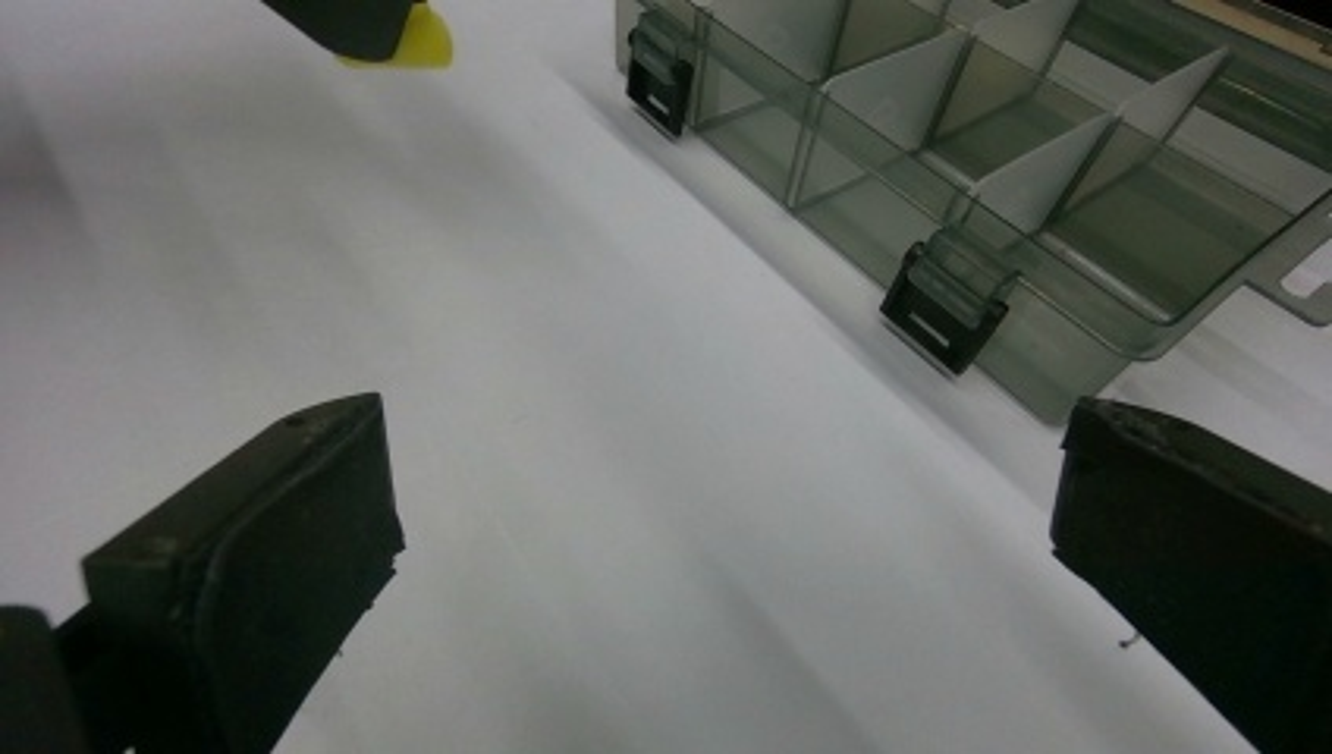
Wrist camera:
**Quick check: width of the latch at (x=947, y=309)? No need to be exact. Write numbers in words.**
Twenty-seven millimetres

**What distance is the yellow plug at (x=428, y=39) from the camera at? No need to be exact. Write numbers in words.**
One hundred thirty-eight millimetres

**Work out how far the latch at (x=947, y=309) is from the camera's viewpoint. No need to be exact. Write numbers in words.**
One hundred sixty-three millimetres

